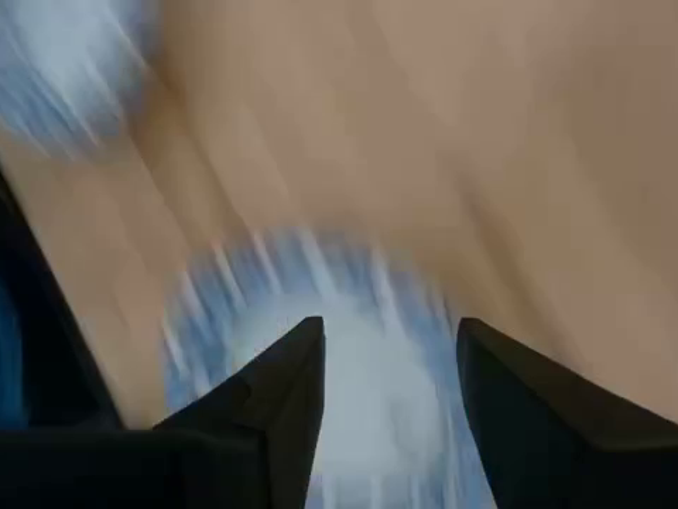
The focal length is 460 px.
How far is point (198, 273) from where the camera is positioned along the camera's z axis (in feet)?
1.04

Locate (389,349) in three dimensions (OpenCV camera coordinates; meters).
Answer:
(0.029, 0.054, 0.260)

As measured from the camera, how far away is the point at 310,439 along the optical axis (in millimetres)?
87

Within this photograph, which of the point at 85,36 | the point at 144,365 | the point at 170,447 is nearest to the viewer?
the point at 170,447

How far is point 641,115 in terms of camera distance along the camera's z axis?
7.41 inches

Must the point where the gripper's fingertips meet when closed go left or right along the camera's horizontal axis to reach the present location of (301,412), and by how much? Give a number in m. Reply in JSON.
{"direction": "left", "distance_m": 0.019}

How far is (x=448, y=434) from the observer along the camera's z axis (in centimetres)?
23.9

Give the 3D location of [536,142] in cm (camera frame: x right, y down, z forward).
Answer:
(9.1, -5.2, 20.8)

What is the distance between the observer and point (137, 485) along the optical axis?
36 millimetres

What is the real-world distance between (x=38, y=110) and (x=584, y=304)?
334 mm

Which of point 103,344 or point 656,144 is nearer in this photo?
point 656,144

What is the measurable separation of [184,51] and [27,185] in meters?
0.20

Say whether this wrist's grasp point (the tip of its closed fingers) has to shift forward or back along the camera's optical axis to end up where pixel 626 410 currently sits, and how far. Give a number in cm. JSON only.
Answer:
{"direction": "back", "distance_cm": 4.7}

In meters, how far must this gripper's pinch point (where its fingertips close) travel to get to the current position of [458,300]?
0.14

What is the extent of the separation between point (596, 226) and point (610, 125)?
1.75 inches

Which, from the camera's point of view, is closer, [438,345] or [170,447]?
[170,447]

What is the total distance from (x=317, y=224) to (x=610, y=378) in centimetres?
17.0

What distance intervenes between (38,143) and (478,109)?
334mm

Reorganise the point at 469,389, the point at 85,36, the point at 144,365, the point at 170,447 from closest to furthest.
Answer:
the point at 170,447, the point at 469,389, the point at 85,36, the point at 144,365

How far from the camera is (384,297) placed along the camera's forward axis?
0.26 metres

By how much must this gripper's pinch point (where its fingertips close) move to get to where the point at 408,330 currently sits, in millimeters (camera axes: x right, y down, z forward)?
(26, 23, 146)

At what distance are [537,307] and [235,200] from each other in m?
0.18

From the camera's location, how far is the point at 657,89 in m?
0.18

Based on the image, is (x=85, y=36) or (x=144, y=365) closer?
(x=85, y=36)

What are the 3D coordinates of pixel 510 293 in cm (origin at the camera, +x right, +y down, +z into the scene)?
(8.6, 1.9, 22.7)

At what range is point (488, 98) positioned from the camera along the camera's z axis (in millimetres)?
213

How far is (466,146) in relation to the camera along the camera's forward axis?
222 millimetres
